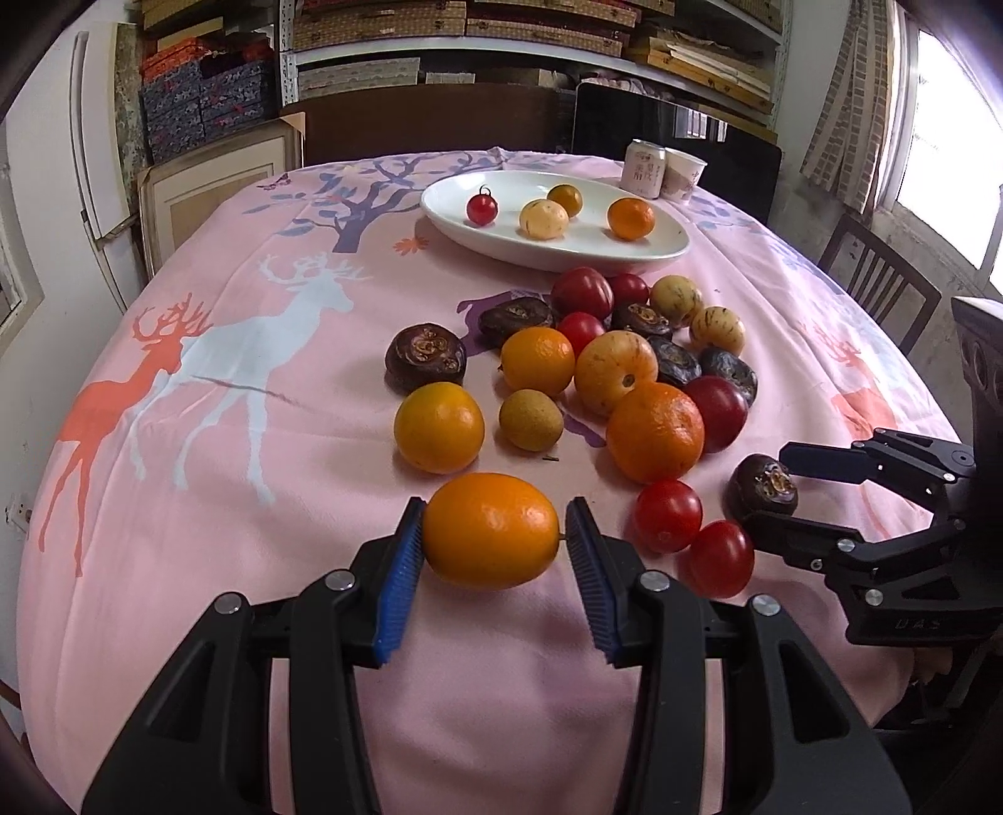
The real width of the pale yellow fruit located at column 531, row 420 is roughly 2.9cm.
The white plate located at column 447, row 196 appears at a camera distance of 34.2cm.
Given the red tomato located at column 666, row 516 and the pale yellow fruit located at column 531, row 420, the farther one from the lens is the pale yellow fruit.
